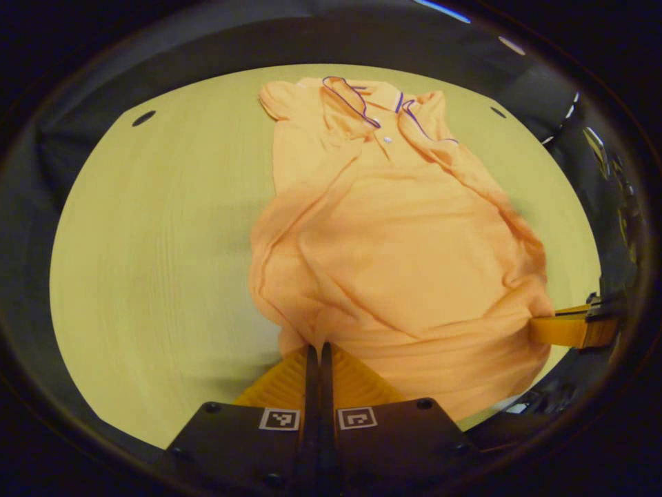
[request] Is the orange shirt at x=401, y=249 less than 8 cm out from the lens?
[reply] No
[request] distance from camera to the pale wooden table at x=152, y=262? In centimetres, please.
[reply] 15.9
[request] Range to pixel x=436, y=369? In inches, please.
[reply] 6.2
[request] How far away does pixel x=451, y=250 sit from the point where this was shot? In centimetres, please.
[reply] 18.9
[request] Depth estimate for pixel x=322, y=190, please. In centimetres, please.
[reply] 19.1
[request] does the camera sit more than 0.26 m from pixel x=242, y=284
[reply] No
